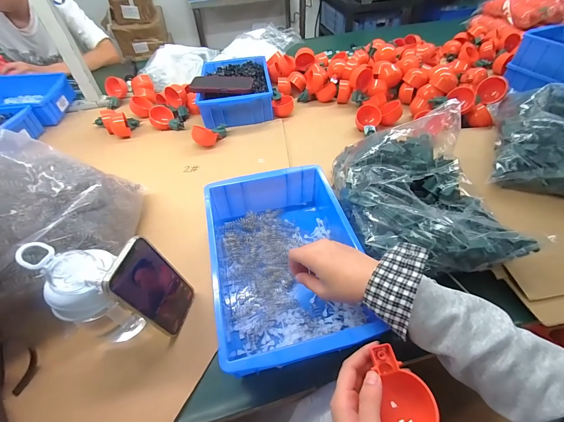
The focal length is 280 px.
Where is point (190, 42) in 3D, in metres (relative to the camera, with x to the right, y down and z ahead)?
(-0.769, -1.416, 2.366)

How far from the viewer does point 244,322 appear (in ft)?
1.31

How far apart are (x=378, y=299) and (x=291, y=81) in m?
0.77

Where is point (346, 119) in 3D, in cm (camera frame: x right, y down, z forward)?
(18.3, -26.1, 80.2)

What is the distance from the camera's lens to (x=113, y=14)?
1.87 meters

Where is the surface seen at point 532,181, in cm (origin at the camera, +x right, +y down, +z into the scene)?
(44.8, -5.3, 50.4)

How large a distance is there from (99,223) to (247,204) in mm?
237

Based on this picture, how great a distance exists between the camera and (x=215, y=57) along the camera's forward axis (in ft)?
3.54

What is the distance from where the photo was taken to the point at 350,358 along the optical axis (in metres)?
0.30

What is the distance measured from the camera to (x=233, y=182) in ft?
1.58

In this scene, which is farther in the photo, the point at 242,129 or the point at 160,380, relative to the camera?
the point at 242,129

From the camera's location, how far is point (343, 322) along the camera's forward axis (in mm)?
391

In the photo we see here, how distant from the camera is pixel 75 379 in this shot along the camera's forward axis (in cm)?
35.4

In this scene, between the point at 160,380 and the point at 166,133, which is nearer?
the point at 160,380

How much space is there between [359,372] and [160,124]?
0.77 m

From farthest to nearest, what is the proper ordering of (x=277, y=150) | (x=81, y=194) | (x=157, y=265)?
(x=277, y=150), (x=81, y=194), (x=157, y=265)

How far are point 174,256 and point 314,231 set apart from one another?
251 millimetres

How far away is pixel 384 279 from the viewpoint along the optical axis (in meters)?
0.29

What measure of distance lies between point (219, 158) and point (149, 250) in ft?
1.29

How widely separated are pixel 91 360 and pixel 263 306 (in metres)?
0.23

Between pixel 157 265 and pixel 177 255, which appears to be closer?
pixel 157 265

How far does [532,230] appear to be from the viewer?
0.54m

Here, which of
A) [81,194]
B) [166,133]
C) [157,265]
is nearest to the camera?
[157,265]
